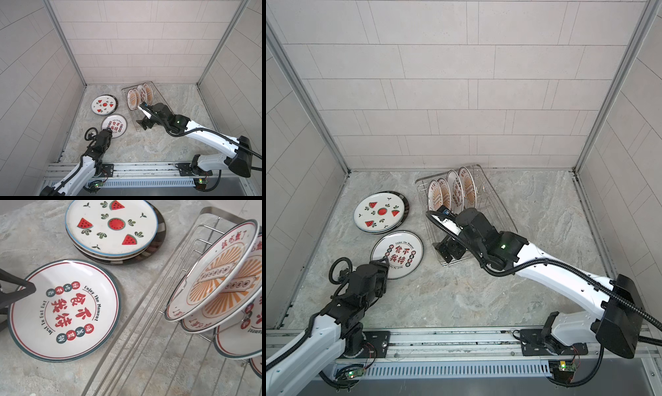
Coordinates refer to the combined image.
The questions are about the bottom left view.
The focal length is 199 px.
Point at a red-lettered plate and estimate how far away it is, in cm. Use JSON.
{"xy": [66, 311], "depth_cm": 38.1}
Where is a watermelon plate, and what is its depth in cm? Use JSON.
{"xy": [111, 223], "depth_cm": 45.9}
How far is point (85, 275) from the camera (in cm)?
40.7
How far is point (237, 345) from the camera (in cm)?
28.2
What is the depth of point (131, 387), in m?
0.32
